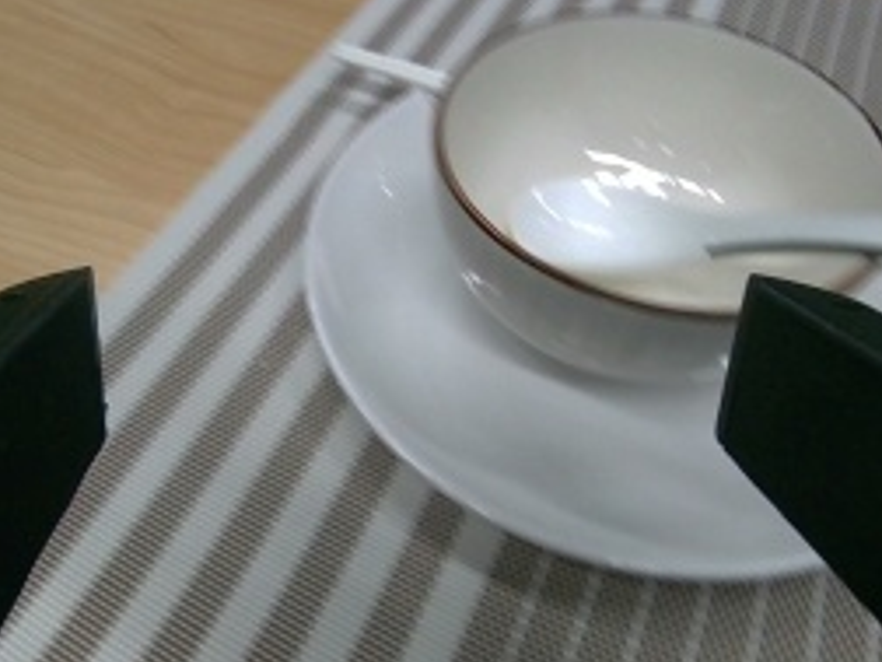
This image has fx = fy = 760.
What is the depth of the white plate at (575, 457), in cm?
22.4
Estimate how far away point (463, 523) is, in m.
0.208
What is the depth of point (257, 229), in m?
0.278
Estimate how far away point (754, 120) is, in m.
0.230
